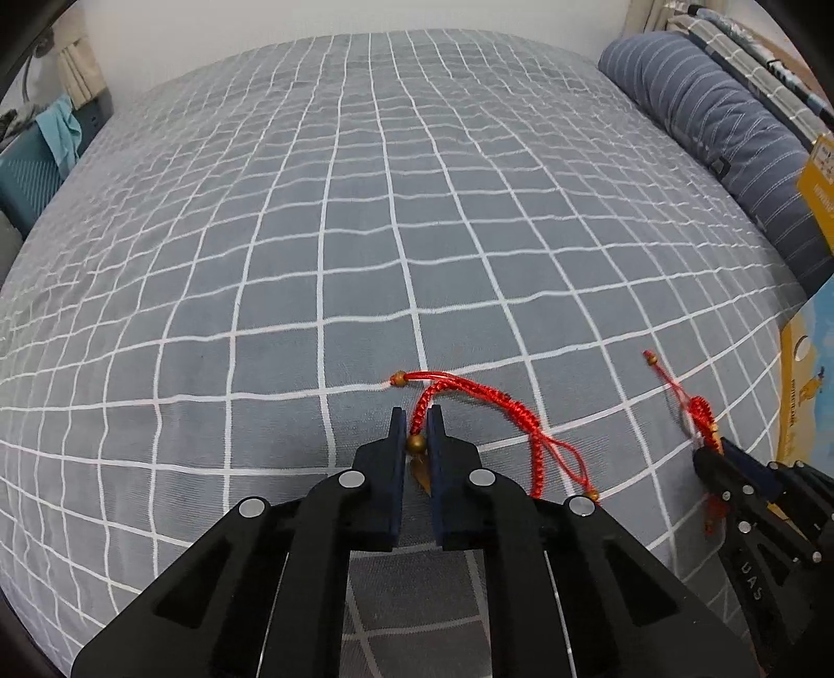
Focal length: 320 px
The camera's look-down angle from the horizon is 58°.
